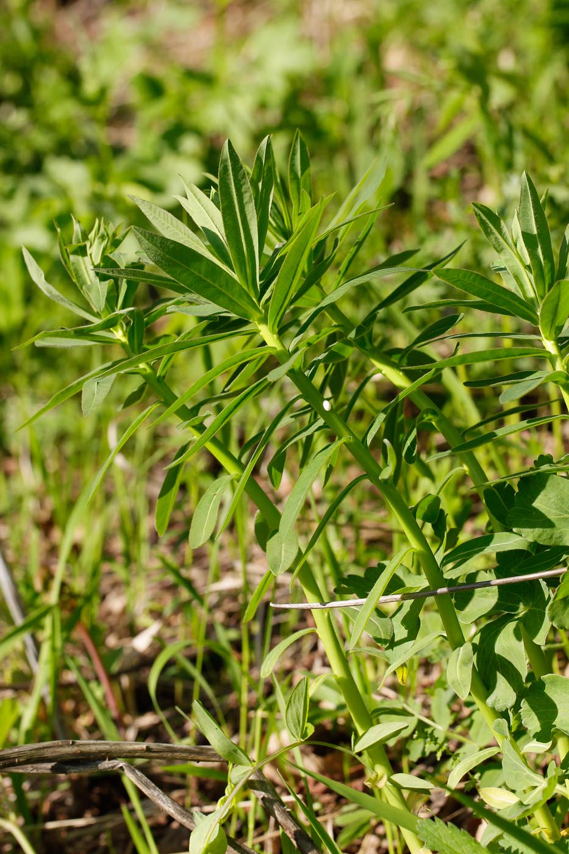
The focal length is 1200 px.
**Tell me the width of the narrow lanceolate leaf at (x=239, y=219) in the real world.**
approximately 0.015 meters

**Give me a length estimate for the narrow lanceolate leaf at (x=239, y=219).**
approximately 0.070 meters

